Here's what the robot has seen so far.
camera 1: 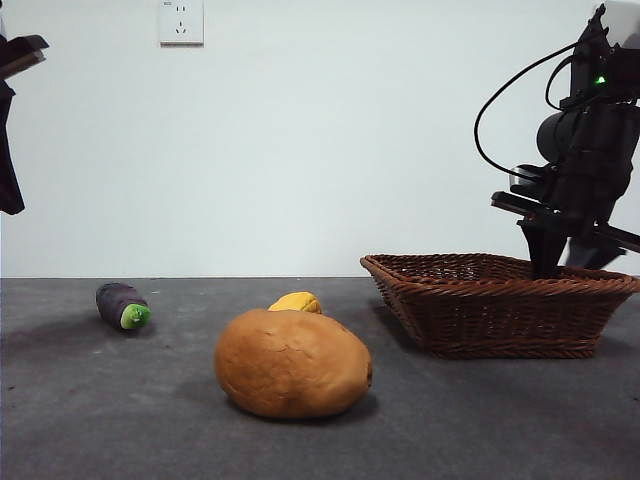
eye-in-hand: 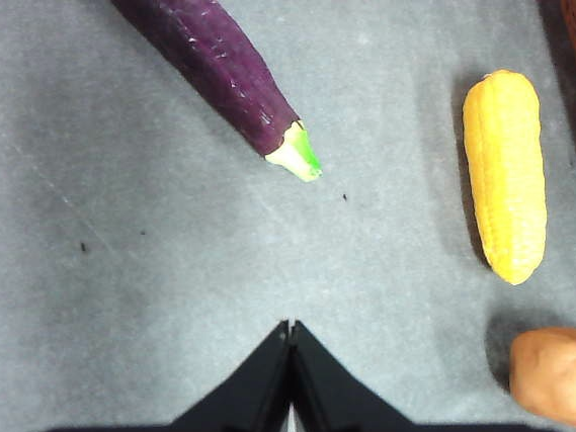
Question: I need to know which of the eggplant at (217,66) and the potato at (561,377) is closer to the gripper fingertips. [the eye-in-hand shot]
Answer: the eggplant

